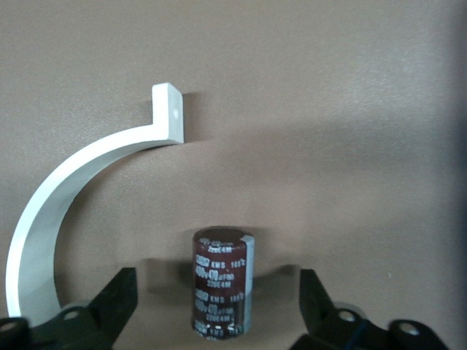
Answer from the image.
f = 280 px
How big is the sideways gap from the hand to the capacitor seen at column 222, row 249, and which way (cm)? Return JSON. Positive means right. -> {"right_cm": 0.5}
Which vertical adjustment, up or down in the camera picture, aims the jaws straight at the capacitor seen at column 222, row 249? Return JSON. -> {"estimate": "up"}
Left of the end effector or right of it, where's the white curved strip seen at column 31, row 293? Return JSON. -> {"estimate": "left"}
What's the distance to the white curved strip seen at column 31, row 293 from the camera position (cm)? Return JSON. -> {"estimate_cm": 14.4}
